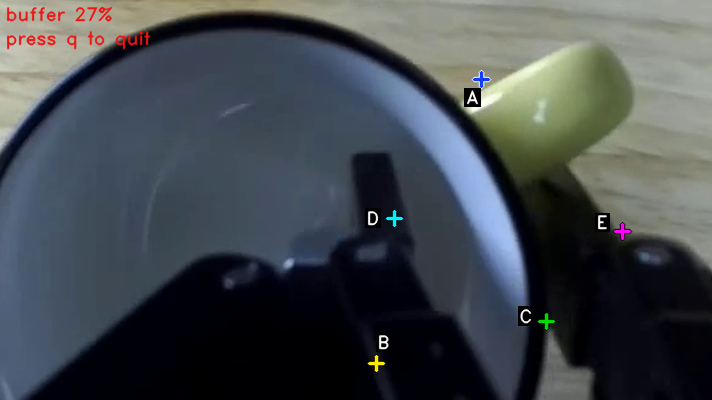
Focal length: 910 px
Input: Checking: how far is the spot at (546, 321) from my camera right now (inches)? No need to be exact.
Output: 6
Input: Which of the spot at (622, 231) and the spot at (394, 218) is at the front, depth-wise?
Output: spot at (394, 218)
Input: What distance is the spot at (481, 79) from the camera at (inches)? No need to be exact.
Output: 9
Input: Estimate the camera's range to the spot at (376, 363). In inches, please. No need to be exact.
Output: 4
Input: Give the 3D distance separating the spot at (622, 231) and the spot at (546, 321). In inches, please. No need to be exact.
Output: 3
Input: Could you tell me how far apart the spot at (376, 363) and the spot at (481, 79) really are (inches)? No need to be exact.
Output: 6
